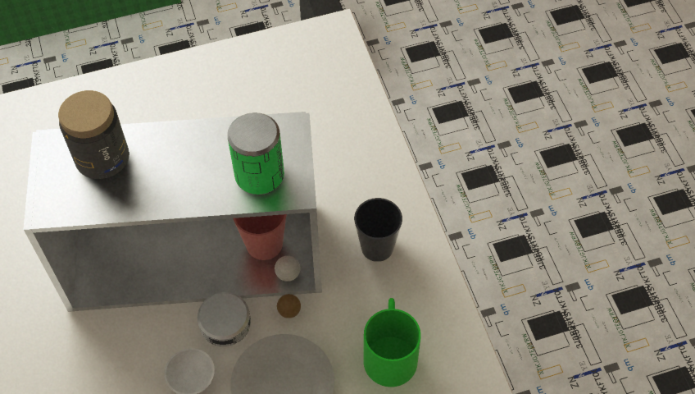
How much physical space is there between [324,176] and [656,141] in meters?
1.503

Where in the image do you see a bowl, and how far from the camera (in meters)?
[189,371], 1.680 meters

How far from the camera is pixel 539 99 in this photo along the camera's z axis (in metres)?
3.127

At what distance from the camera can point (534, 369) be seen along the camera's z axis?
2673 mm

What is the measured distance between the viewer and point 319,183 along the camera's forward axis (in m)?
1.872

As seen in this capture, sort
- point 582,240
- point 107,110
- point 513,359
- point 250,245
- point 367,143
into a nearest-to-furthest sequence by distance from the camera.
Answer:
point 107,110
point 250,245
point 367,143
point 513,359
point 582,240

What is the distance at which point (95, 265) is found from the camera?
1.776 m

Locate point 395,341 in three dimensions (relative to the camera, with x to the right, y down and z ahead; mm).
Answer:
(78, 236, 1704)

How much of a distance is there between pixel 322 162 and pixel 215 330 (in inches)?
15.18

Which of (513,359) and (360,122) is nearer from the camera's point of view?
(360,122)

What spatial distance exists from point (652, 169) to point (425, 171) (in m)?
0.650

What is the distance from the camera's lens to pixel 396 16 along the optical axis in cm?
330.3

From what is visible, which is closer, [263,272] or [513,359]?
[263,272]

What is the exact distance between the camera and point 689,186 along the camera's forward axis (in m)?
2.960

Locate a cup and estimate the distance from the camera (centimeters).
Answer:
(378, 225), 179.3 centimeters

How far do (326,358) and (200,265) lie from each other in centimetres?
27.6

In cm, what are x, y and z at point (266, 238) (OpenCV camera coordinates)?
(-13.1, 6.7, 169.6)

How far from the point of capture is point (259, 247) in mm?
1727

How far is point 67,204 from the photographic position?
153.2 cm
